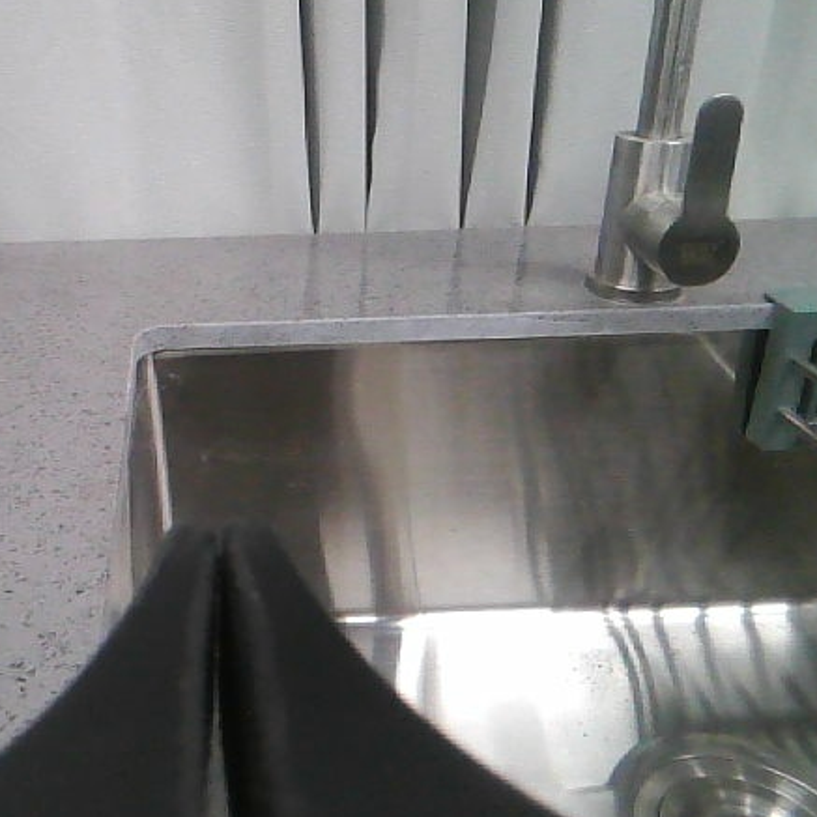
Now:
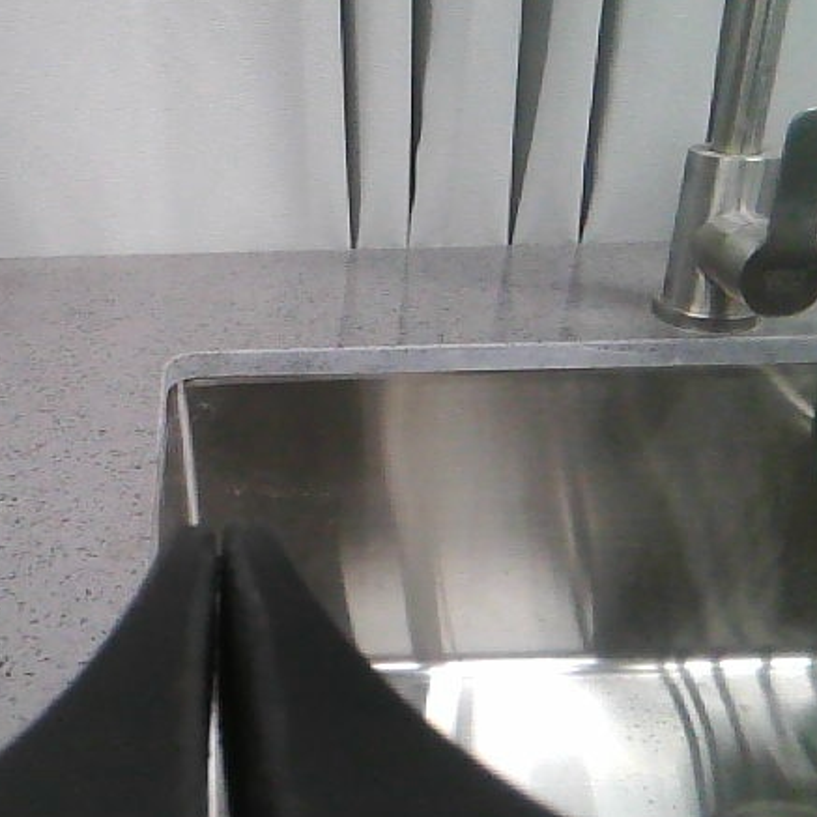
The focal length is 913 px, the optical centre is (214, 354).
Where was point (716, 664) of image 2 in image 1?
[656, 613]
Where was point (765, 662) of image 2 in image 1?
[700, 610]
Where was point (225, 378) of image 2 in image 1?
[191, 350]
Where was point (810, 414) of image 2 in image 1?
[733, 377]
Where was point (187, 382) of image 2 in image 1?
[156, 354]
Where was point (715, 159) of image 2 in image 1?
[639, 144]
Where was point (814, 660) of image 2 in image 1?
[744, 608]
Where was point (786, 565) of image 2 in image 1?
[714, 521]
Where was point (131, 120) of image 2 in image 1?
[104, 113]
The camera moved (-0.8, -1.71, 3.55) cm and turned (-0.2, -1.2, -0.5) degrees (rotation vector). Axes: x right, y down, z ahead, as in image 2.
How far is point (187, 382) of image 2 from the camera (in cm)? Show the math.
Match in image 1: (156, 354)
Lens distortion: small
Without the rotation = (156, 354) rotated by (0.2, 1.2, 0.5) degrees = (175, 350)
Parallax in y = 350 - 382 = -32 px
Pixels from centre = 350 - 354 = -4 px
Depth = (focal length × move down - pixels from centre × move ahead) / parallax = (913 × (-1.71) - (-4) × 3.55) / (-32) = (-1561.23 - (-14.2)) / (-32) = -1547.03 / (-32) = 48.3 cm
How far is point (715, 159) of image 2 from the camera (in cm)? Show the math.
Match in image 1: (639, 144)
Lens distortion: small
Without the rotation = (639, 144) rotated by (0.2, 1.2, 0.5) degrees = (665, 142)
Parallax in x = 665 - 715 = -50 px
Pixels from centre = 665 - 214 = 451 px
Depth = (focal length × move right - pixels from centre × move ahead) / parallax = (913 × (-0.8) - 451 × 3.55) / (-50) = (-730.4 - 1601.05) / (-50) = -2331.45 / (-50) = 46.6 cm
